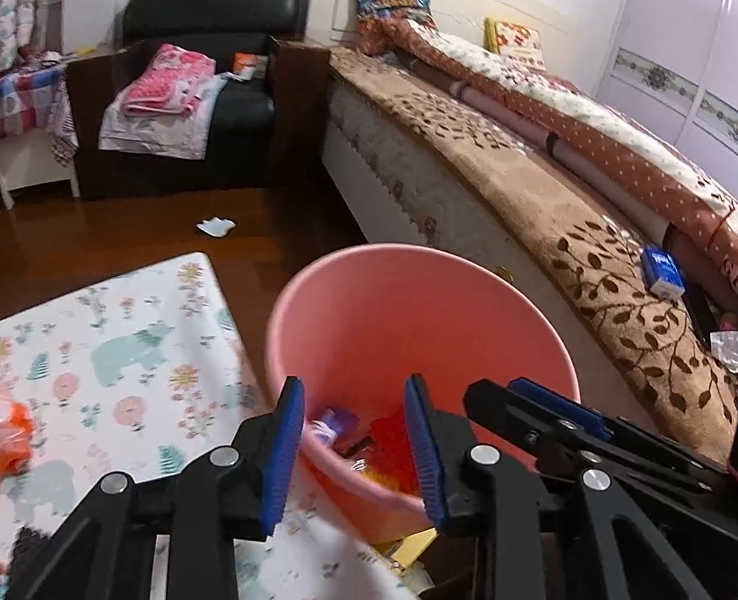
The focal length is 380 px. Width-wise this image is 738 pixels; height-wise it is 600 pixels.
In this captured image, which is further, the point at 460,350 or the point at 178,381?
the point at 460,350

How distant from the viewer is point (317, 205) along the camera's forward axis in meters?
1.289

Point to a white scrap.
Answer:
(216,227)

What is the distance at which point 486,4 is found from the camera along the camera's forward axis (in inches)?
59.19

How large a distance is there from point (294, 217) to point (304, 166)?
22.8 centimetres

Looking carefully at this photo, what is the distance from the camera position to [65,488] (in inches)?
5.81

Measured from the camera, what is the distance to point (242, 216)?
117.2 centimetres

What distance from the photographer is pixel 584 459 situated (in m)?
0.087

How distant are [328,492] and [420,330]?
19.6 centimetres

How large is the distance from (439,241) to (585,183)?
13.03 inches

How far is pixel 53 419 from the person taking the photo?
0.566 ft

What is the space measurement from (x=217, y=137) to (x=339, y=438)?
108.6 cm

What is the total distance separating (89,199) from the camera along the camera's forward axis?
1.082 meters

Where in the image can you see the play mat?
(117, 342)

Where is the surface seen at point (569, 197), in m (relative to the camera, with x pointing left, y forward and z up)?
(-0.336, 0.549, 0.168)

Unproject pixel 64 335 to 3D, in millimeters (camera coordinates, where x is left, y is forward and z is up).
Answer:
(225, 212, -28)

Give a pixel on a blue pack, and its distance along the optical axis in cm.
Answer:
(662, 272), 39.1 cm

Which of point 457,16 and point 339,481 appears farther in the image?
point 457,16

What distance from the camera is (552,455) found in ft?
0.350

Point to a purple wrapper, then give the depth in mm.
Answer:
(333,422), 400 mm

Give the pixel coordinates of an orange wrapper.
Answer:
(4, 440)

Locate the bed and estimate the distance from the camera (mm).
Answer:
(543,196), 539 mm

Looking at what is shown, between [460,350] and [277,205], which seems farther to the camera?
[277,205]
